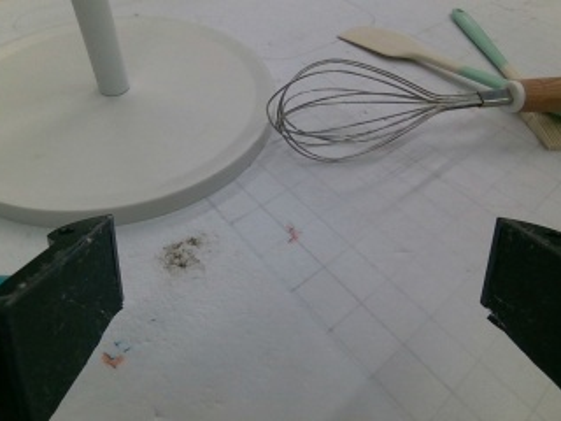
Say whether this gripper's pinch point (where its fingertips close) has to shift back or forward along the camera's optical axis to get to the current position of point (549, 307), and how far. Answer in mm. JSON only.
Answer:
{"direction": "back", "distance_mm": 36}

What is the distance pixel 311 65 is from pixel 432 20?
157 mm

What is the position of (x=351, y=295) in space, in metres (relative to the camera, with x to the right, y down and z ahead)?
(0.032, 0.039, 0.174)

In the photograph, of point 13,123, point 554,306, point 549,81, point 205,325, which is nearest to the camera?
point 554,306

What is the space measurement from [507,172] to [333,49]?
0.545ft

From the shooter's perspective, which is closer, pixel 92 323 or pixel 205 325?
pixel 92 323

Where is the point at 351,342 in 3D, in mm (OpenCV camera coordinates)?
(29, 55, 160)

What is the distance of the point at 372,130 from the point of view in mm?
252

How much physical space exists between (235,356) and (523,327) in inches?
4.07

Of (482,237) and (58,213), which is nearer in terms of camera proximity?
(58,213)

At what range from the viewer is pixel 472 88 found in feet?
0.966

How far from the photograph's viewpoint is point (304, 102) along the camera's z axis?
0.874ft

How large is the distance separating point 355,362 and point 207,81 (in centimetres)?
19.6

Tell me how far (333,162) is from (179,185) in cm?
9.2

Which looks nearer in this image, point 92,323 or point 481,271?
point 92,323

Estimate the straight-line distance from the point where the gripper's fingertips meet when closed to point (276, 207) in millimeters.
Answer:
90

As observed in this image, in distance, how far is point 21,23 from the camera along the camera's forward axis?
308mm

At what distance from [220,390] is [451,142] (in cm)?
20.5

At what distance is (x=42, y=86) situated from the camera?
0.235 meters

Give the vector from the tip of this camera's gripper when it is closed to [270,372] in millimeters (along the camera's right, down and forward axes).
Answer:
(-8, 57, 36)

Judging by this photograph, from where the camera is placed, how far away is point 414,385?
0.498 feet

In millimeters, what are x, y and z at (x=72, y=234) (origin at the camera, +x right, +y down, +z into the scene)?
(-45, 5, 80)

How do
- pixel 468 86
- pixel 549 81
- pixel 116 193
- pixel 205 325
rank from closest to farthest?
pixel 205 325 → pixel 116 193 → pixel 549 81 → pixel 468 86

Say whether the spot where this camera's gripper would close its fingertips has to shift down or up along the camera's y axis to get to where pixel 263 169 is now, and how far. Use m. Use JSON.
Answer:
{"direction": "up", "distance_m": 0.031}

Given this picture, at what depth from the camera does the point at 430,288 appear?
0.180m

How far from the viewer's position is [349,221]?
0.202 m

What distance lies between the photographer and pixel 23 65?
0.248 m
